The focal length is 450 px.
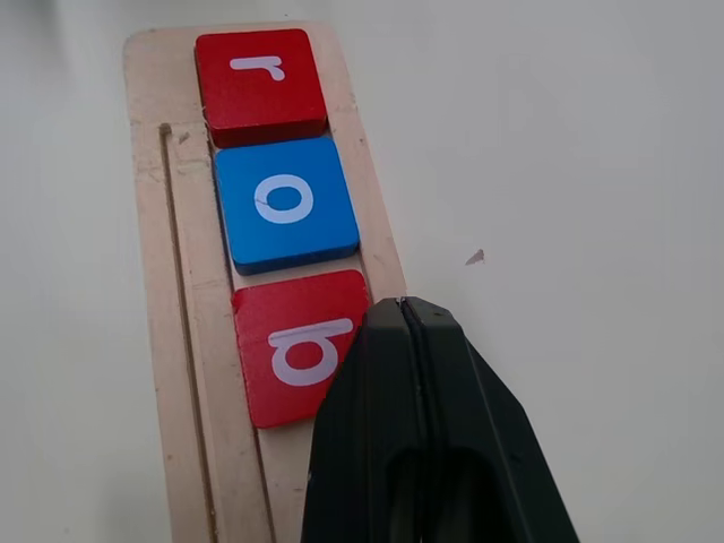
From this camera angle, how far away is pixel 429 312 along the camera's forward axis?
0.280 ft

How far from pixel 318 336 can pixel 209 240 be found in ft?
0.114

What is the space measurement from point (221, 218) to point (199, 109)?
31 mm

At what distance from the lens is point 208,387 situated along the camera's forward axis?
9.4cm

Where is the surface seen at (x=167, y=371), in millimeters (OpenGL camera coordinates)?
(-40, -21, -94)

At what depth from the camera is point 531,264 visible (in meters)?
0.124

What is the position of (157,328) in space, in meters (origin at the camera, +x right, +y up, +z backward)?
(-0.043, -0.012, -0.097)

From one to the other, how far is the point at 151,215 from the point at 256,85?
0.042 metres

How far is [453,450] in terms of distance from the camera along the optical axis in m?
0.058

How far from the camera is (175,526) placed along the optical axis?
0.278 feet

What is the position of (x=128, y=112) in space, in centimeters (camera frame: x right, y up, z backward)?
(-5.7, 4.0, -11.2)

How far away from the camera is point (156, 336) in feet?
0.317

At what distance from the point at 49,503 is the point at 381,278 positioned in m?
0.084

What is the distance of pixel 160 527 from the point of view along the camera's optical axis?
9.4cm

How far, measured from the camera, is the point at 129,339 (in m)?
0.102

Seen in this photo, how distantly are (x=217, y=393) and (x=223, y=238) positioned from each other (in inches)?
1.41

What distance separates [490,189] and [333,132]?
48 mm

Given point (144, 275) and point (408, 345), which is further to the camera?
point (144, 275)

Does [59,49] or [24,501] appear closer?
[24,501]

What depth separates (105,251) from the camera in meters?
0.107
